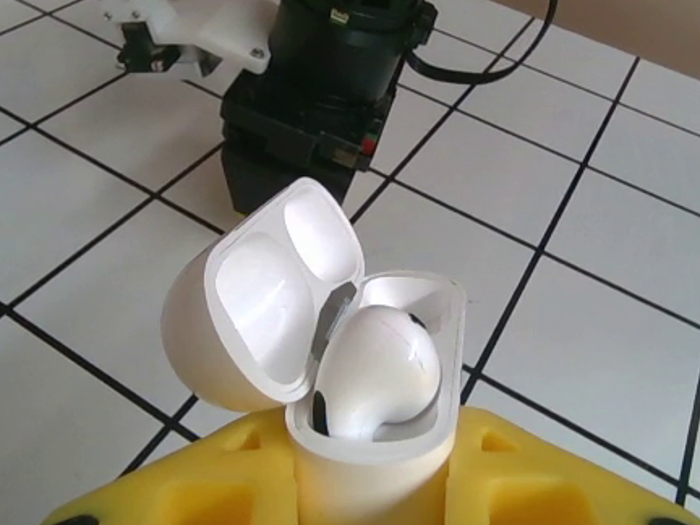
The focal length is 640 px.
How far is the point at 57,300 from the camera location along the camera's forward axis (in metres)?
0.307

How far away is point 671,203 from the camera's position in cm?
42.0

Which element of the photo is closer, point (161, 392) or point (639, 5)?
point (161, 392)

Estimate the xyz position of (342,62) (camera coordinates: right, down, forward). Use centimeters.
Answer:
(-0.3, -8.1, 25.6)

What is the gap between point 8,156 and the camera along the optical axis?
1.203ft

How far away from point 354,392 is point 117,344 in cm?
24.4

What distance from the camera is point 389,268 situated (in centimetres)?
34.9

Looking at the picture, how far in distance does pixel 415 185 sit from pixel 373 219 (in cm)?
4.4

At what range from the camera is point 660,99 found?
0.510 meters

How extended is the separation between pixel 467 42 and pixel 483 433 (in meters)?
0.501

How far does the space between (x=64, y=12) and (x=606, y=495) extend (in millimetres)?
527

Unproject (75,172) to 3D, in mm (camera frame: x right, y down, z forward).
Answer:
(-158, -52, 366)

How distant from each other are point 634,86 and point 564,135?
116 mm

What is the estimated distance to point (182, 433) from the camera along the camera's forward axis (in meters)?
0.273

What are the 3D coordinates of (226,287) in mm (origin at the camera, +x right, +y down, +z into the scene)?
(-15, 3, 81)

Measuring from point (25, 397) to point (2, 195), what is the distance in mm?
130

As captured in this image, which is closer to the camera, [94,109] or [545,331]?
[545,331]

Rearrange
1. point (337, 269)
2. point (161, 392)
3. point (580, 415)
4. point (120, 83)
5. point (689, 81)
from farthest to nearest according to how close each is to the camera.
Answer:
point (689, 81)
point (120, 83)
point (580, 415)
point (161, 392)
point (337, 269)

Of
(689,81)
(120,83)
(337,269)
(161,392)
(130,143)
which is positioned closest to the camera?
(337,269)

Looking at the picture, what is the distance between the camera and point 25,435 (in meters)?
0.263

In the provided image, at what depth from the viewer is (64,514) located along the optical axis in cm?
6.5

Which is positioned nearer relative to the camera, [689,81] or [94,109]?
[94,109]

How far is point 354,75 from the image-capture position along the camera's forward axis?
0.262 meters
